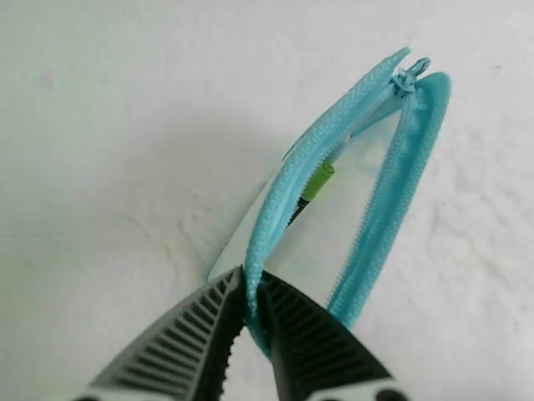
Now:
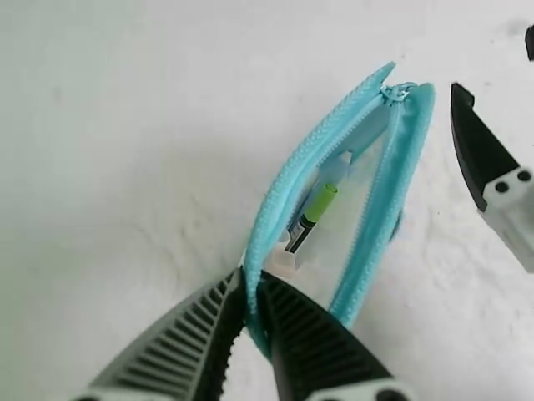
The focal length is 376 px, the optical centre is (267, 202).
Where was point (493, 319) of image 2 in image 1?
[498, 314]
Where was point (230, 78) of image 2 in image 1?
[227, 62]
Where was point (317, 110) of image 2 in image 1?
[318, 96]
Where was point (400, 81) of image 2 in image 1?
[406, 64]
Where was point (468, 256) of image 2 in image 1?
[474, 249]
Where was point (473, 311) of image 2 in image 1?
[478, 306]
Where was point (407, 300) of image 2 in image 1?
[410, 295]
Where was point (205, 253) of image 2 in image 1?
[203, 247]
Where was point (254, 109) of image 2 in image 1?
[253, 95]
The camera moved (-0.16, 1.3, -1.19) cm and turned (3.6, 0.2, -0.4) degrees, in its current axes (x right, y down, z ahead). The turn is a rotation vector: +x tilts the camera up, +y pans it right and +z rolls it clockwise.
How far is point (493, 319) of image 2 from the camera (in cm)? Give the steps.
Same point in image 1: (498, 314)
Lens distortion: small
Without the rotation = (498, 314) rotated by (-3.6, -0.2, 0.4) degrees = (500, 342)
Parallax in y = 342 - 319 = 23 px
Pixels from centre = 342 - 202 = 140 px
Depth = (focal length * move down - pixels from centre * move ahead) / parallax = (376 * 1.3 - 140 * (-1.19)) / 23 = (488.8 - (-166.6)) / 23 = 655.4 / 23 = 28.5 cm
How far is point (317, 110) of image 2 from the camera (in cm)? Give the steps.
Same point in image 1: (318, 96)
Lens distortion: small
Without the rotation = (318, 96) rotated by (-3.6, -0.2, 0.4) degrees = (317, 121)
Parallax in y = 121 - 110 = 11 px
Pixels from centre = 121 - 202 = -81 px
Depth = (focal length * move down - pixels from centre * move ahead) / parallax = (376 * 1.3 - (-81) * (-1.19)) / 11 = (488.8 - 96.39) / 11 = 392.41 / 11 = 35.7 cm
